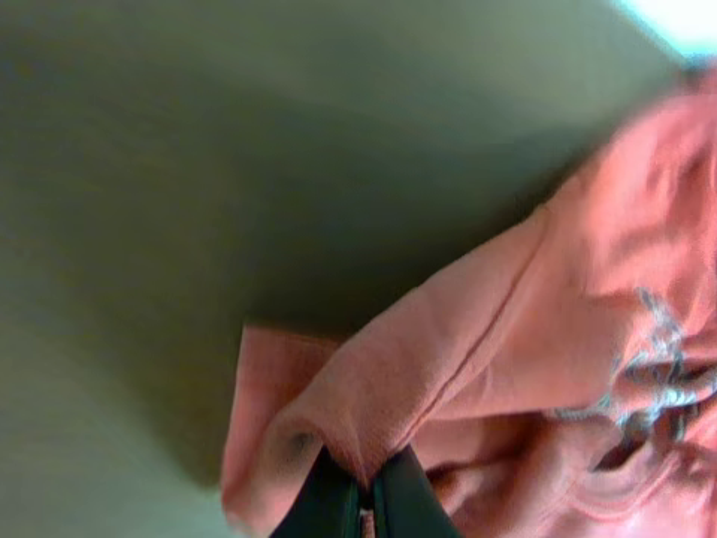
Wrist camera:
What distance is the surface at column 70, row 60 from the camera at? Estimated at 15.2 cm.
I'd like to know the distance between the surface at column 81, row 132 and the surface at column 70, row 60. Somewhere around 2.3 cm.
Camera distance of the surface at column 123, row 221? Around 15.6 cm.
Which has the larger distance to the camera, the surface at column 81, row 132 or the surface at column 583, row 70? The surface at column 583, row 70 lies farther out.
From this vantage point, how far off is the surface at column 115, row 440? The depth is 14.9 cm.
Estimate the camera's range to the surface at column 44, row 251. Looks like 14.3 cm.
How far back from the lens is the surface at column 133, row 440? About 15.2 cm.
